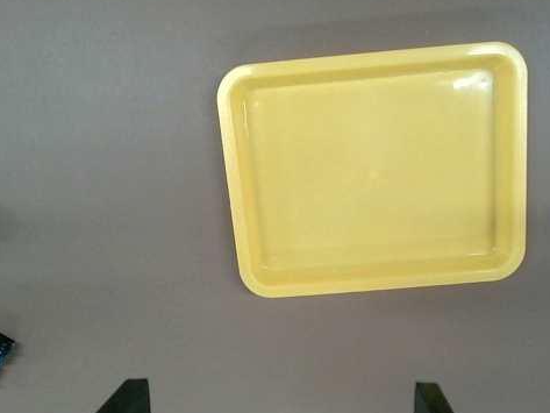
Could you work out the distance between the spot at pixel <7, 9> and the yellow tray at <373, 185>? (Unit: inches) 18.0 inches
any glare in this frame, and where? yes, tray's top right corner
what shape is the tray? rectangle with rounded corners
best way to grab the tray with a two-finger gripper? pinch one side by the rim
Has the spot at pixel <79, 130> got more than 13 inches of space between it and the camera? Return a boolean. true
